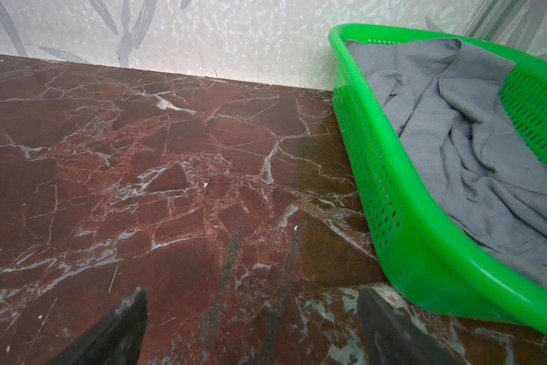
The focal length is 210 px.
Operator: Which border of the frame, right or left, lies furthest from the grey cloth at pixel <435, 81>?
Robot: left
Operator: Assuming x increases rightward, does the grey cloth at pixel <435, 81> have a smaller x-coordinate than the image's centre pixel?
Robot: no
